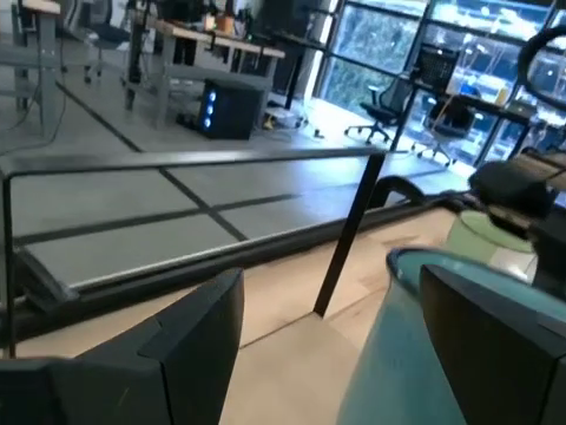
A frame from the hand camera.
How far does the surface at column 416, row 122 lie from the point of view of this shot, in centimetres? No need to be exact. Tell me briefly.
Looking through the camera, the surface at column 416, row 122 is about 442 cm away.
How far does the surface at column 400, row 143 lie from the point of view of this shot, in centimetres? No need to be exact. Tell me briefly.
Looking through the camera, the surface at column 400, row 143 is about 455 cm away.
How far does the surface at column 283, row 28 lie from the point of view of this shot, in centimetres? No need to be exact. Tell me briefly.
Looking through the camera, the surface at column 283, row 28 is about 357 cm away.
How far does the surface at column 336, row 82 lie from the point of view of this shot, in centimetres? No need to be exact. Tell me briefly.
Looking through the camera, the surface at column 336, row 82 is about 486 cm away.
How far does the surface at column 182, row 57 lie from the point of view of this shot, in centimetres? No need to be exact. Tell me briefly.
Looking through the camera, the surface at column 182, row 57 is about 353 cm away.
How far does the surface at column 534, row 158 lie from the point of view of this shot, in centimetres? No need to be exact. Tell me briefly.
Looking through the camera, the surface at column 534, row 158 is about 188 cm away.
